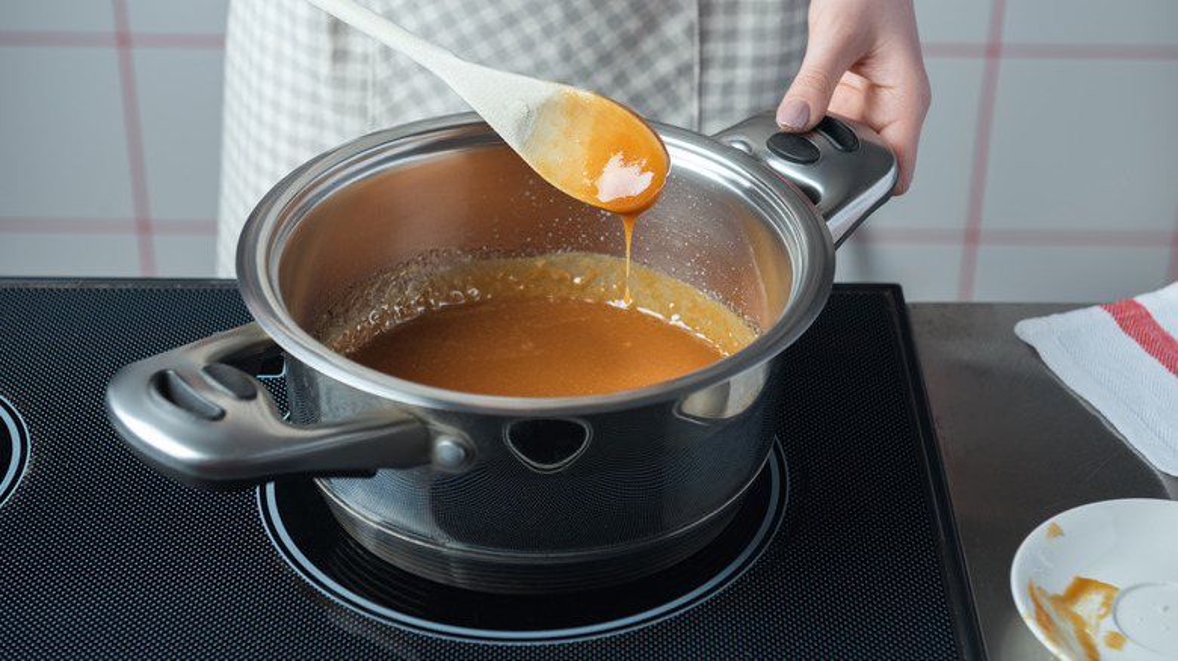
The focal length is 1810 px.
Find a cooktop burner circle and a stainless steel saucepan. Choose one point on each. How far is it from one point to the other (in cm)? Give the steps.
Cooktop burner circle: at (511, 611), depth ~ 62.3 cm
Stainless steel saucepan: at (512, 445), depth ~ 57.4 cm
Difference across the image ~ 6.0 cm
Depth difference = 62.3 - 57.4 = 4.9 cm
Total distance = sqrt(difference across the image**2 + depth difference**2) = sqrt(6.0**2 + 4.9**2) = 7.7 cm
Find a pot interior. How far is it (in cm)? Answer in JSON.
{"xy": [529, 216], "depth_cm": 76.5}
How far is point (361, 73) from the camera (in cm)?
93.1
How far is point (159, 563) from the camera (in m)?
0.630
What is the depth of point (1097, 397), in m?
0.754
